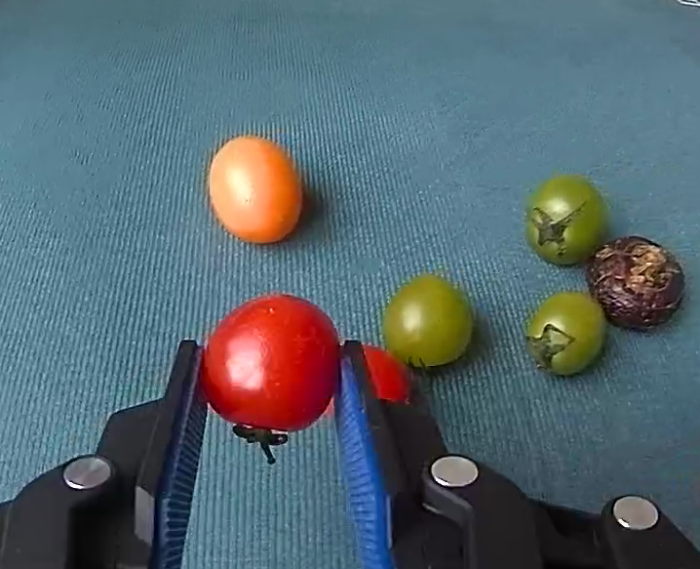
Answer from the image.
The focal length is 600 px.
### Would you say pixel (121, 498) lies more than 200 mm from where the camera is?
no

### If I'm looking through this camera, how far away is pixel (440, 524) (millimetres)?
79 mm

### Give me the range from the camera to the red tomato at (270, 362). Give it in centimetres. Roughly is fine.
11 cm

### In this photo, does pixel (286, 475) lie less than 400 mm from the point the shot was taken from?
yes

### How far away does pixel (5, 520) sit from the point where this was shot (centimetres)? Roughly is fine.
7 cm

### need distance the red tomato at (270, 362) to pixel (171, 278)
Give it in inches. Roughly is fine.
5 in

